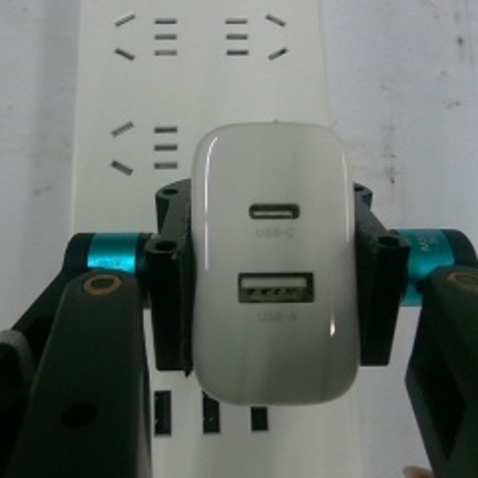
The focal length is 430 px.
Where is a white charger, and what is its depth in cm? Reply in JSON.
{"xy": [275, 261], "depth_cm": 9.0}
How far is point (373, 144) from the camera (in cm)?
17.9
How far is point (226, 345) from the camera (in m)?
0.089
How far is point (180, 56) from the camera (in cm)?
15.0
